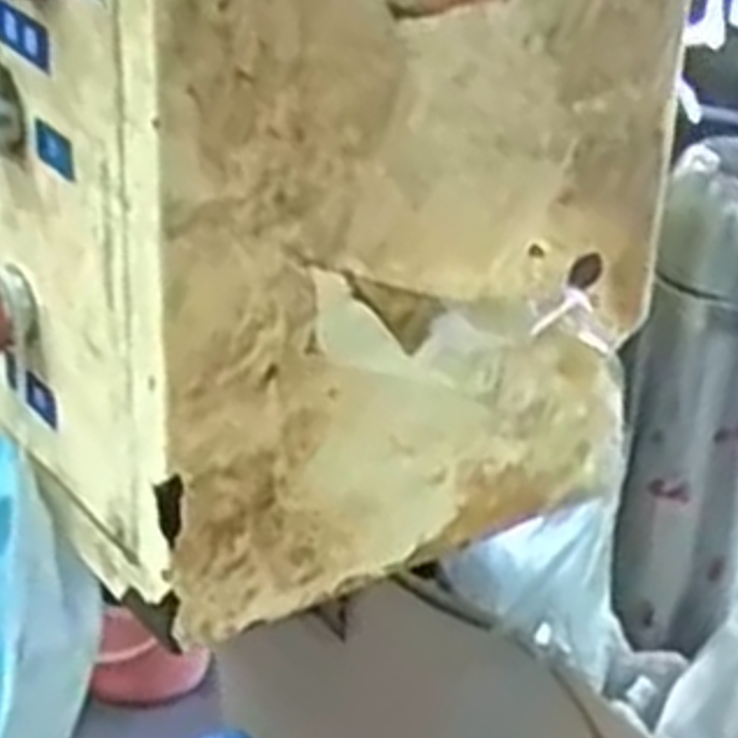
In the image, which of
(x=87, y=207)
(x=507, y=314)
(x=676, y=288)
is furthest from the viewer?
(x=676, y=288)

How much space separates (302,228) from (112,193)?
2.23 inches

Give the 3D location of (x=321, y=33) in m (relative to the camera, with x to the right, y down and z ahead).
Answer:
(-0.013, -0.095, 0.479)

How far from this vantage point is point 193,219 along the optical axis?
1.564ft

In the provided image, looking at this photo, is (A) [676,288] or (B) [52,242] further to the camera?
(A) [676,288]

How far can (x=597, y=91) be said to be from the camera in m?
0.54

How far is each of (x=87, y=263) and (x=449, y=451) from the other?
14.1 centimetres

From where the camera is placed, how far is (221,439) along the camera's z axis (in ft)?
1.70

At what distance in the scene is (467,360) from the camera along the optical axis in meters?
0.56

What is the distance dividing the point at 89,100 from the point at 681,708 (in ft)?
1.08

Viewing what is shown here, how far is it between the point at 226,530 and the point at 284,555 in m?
0.03

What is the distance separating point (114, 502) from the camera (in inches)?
21.91

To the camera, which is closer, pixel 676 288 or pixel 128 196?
pixel 128 196

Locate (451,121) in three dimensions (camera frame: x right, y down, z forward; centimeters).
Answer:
(2.5, -7.6, 51.7)

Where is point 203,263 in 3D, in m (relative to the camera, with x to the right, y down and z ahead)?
(-0.048, -0.030, 0.485)

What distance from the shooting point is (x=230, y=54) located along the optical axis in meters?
0.46

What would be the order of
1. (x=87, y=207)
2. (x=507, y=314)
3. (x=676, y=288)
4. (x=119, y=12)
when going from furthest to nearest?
1. (x=676, y=288)
2. (x=507, y=314)
3. (x=87, y=207)
4. (x=119, y=12)

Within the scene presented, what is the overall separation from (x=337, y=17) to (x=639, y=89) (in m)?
0.12

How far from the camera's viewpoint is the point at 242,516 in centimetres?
53.6

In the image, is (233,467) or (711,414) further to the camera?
(711,414)

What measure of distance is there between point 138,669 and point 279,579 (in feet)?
4.52

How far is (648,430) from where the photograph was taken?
0.71 meters

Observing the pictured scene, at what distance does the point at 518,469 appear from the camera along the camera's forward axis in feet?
1.99
